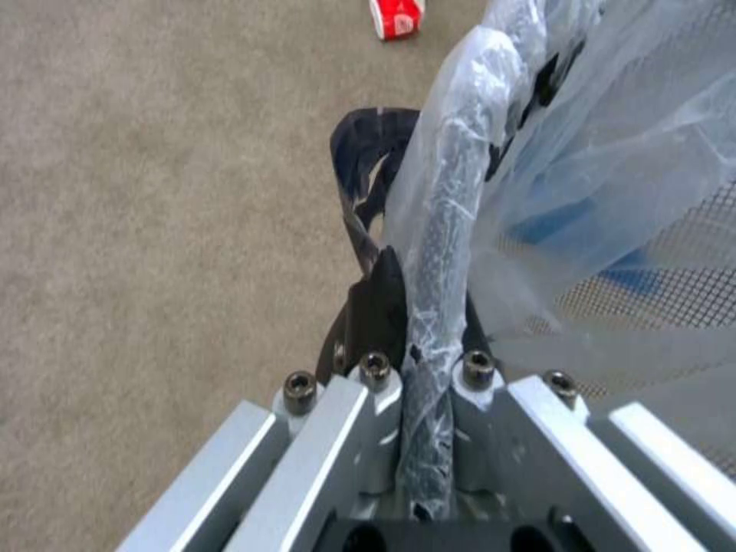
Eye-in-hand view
Measured from the camera, the spot at pixel (385,161) is 17 centimeters away.
The spot at pixel (621,264) sits 20 centimeters from the camera.
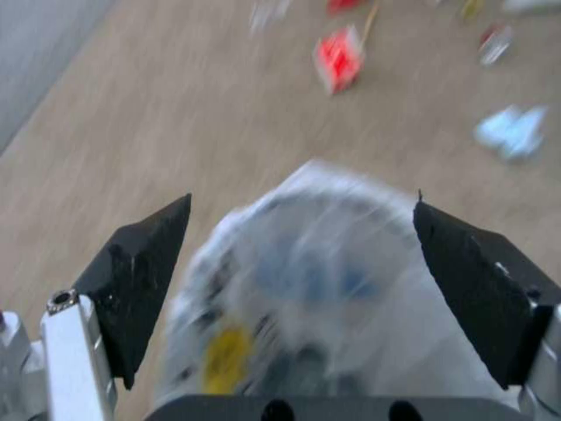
Measured from the camera, the spot at pixel (194,25) is 84 centimeters away.
The spot at pixel (207,179) sits 58 centimeters from the camera.
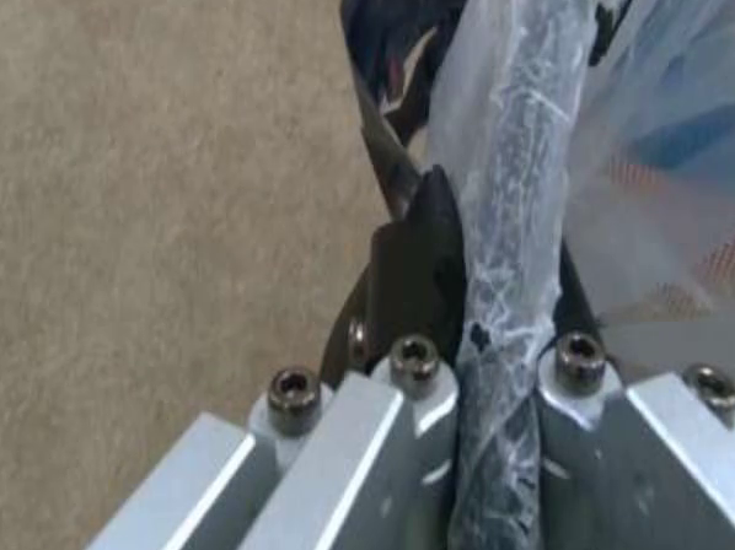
Measured from the camera, the spot at pixel (85,134) is 49 centimeters away.
The spot at pixel (21,15) sits 52 centimeters from the camera.
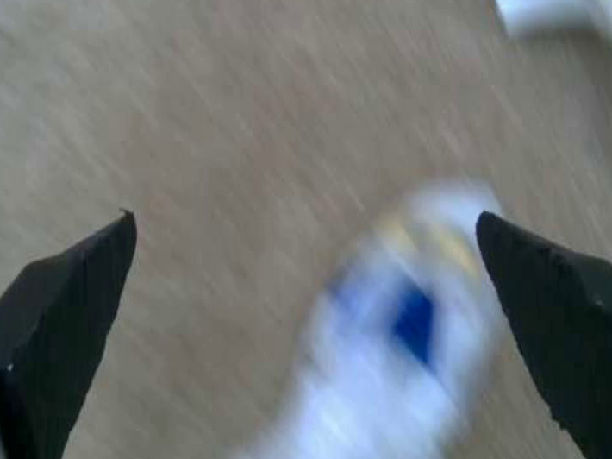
Measured from the camera, the spot at pixel (185,122) is 26 centimeters away.
The spot at pixel (192,424) sits 21 centimeters from the camera.
